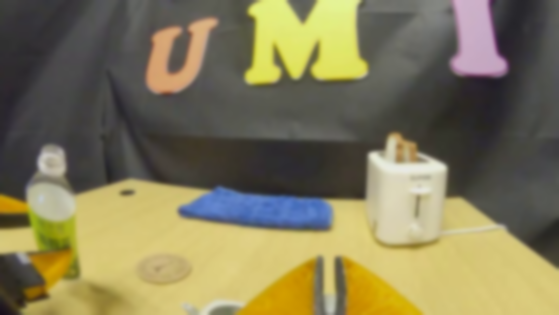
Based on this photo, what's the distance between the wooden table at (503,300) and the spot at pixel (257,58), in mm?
~819 mm
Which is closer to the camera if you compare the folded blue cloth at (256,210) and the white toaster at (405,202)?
the white toaster
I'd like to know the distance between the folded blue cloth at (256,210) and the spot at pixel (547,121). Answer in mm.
~769 mm
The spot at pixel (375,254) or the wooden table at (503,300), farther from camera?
the spot at pixel (375,254)
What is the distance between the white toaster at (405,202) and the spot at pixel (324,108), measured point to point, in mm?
~358 mm
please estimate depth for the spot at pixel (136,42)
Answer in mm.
~880 mm
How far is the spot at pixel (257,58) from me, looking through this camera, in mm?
~702 mm
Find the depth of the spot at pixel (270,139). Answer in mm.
~708 mm
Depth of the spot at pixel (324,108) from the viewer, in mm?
~644 mm
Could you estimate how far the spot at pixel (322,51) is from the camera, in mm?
~623 mm
